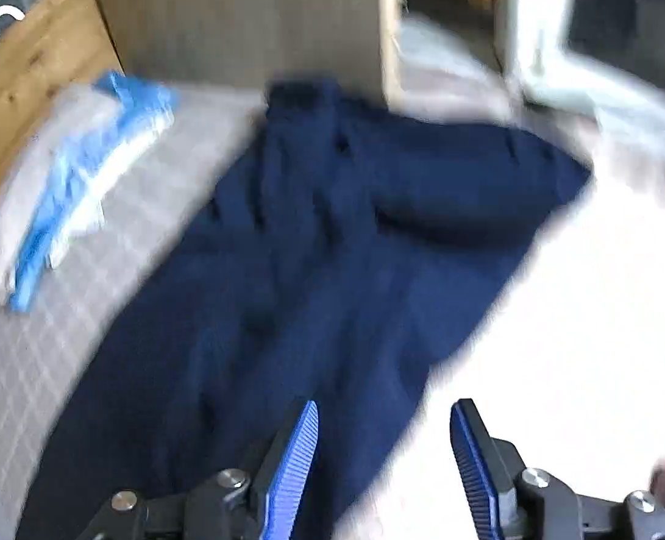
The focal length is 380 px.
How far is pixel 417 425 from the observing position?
19.2cm

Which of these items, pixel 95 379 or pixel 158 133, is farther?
pixel 158 133

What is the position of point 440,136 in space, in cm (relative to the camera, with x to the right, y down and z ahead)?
(7.9, -10.2, 26.4)

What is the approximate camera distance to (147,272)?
1.019 feet

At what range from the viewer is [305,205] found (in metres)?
0.26

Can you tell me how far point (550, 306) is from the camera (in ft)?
0.66

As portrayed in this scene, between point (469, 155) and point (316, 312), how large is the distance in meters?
0.15

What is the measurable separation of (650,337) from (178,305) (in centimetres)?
32.0

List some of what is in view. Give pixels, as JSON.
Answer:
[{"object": "wooden headboard", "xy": [16, 86]}]

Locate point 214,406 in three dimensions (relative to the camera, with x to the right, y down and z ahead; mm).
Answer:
(-75, 82, 213)

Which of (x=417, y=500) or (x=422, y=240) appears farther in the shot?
(x=422, y=240)

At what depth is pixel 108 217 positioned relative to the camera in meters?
0.38

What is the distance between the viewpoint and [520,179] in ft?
0.75

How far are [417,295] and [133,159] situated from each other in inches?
15.94

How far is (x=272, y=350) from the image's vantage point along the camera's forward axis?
0.22m

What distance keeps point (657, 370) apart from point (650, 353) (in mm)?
13

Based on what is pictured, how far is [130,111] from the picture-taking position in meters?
0.40
